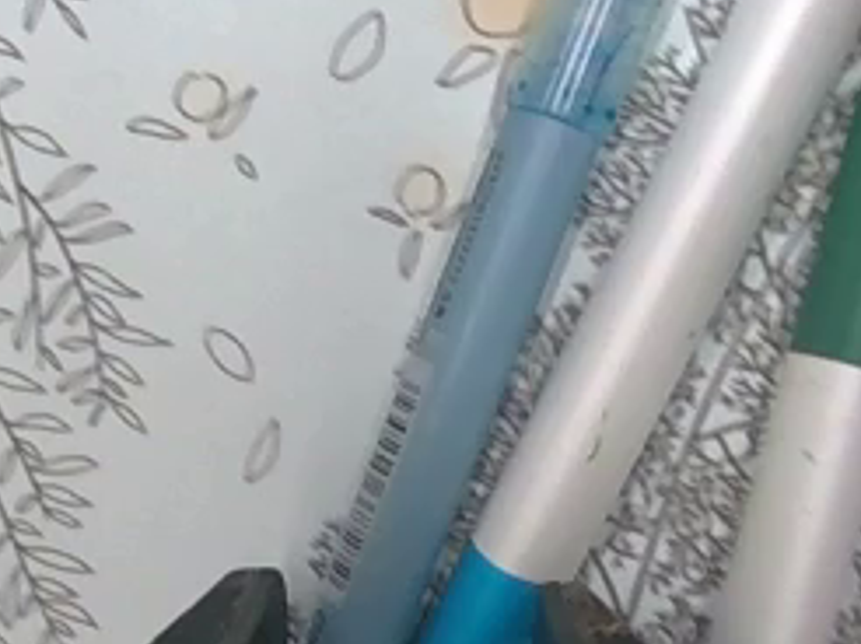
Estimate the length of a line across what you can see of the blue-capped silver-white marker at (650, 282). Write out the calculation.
Real span: about 1.2 cm
Endpoints: (610, 261), (709, 313)
Span in the image = sqrt((709 - 610)^2 + (313 - 261)^2) = 112 px
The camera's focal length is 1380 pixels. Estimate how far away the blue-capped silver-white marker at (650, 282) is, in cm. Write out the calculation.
Depth = focal length * real span / span in the image = 1380 * 1.2 / 112 = 14.8 cm
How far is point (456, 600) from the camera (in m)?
0.156
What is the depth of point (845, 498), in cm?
14.6
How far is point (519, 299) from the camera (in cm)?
15.3
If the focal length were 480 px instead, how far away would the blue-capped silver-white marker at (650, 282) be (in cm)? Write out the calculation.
Depth = focal length * real span / span in the image = 480 * 1.2 / 112 = 5.1 cm
